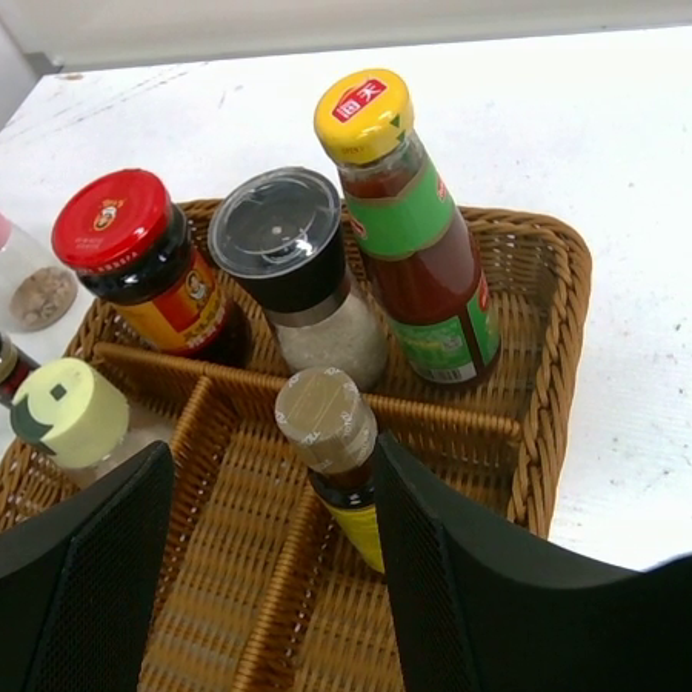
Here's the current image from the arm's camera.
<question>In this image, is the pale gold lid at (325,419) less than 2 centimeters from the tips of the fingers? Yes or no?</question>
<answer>No.</answer>
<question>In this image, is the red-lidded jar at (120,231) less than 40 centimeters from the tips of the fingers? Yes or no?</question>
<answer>Yes.</answer>
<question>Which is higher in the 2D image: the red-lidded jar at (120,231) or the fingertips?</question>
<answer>The red-lidded jar at (120,231).</answer>
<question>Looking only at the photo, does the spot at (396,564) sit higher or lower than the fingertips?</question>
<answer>Lower.</answer>
